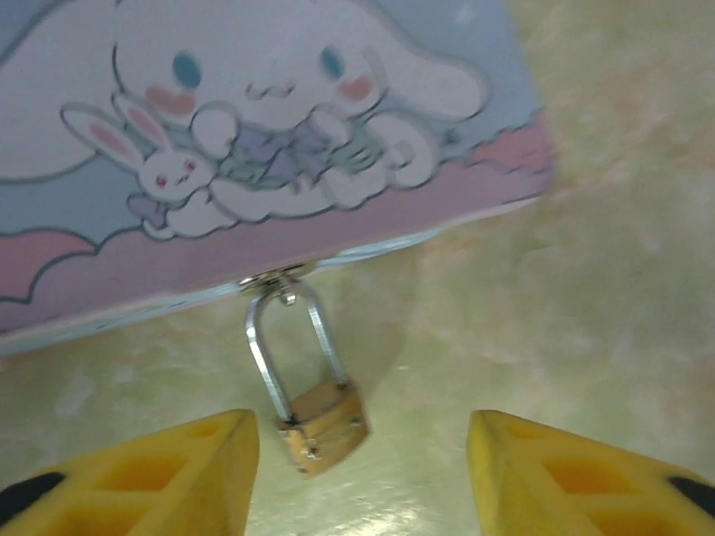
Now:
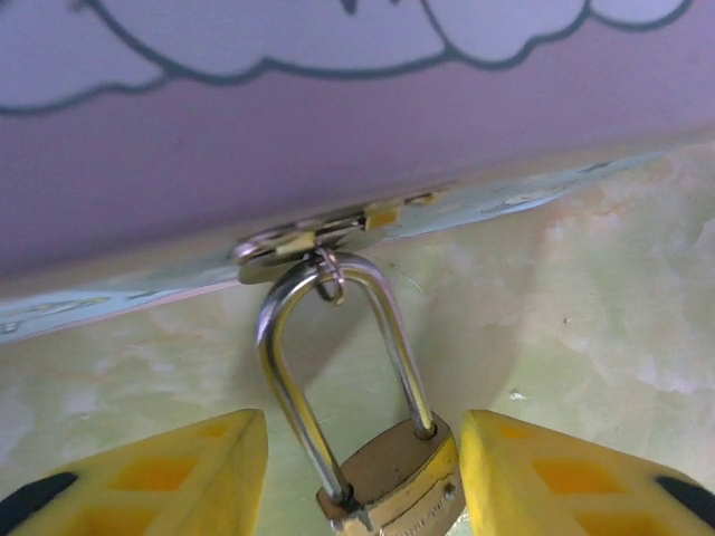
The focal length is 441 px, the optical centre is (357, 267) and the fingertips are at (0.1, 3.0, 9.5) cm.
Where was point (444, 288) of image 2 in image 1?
[353, 299]
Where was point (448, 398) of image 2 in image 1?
[357, 368]
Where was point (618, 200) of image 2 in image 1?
[467, 240]
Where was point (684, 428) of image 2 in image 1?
[511, 388]
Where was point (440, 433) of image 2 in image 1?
[348, 383]
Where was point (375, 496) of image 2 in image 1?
[309, 418]
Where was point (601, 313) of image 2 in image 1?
[458, 313]
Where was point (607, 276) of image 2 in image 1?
[461, 289]
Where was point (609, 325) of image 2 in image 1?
[463, 321]
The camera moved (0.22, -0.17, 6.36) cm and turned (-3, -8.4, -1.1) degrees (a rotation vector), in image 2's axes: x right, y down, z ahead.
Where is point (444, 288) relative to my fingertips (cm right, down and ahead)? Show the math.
In image 1: (353, 299)
Lens distortion: small
Corrected for the turn = (353, 299) rotated by (3, 8.4, 1.1) degrees = (418, 277)
Disparity in x = 418 - 444 = -26 px
Pixels from centre = 418 - 357 = 61 px
Depth = (focal length * move right - pixels from centre * move ahead) / disparity = (441 * 0.22 - 61 * 6.36) / (-26) = (97.02 - 387.96) / (-26) = -290.94 / (-26) = 11.2 cm
Right of the camera = (x - centre x) * depth / focal length = (444 - 357) * 11.2 / 441 = 2.2 cm
Down from the camera = (y - centre y) * depth / focal length = (288 - 267) * 11.2 / 441 = 0.5 cm
Offset = (right, down, depth) - fingertips = (2.2, 0.5, 11.2) - (0.1, 3.0, 9.5) = (2.1, -2.5, 1.7) cm
If I closed now, would that point be between the fingertips? no
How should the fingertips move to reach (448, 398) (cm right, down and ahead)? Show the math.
In image 1: (357, 368)
Lens distortion: small
Corrected for the turn = (357, 368) rotated by (3, 8.4, 1.1) degrees = (420, 345)
Disparity in y = 345 - 398 = -53 px
Pixels from centre = 345 - 267 = 78 px
Depth = (focal length * move down - pixels from centre * move ahead) / disparity = (441 * (-0.17) - 78 * 6.36) / (-53) = (-74.97 - 496.08) / (-53) = -571.05 / (-53) = 10.8 cm
Right of the camera = (x - centre x) * depth / focal length = (448 - 357) * 10.8 / 441 = 2.2 cm
Down from the camera = (y - centre y) * depth / focal length = (398 - 267) * 10.8 / 441 = 3.2 cm
Offset = (right, down, depth) - fingertips = (2.2, 3.2, 10.8) - (0.1, 3.0, 9.5) = (2.1, 0.2, 1.3) cm
If I closed now, would that point be between the fingertips? maybe
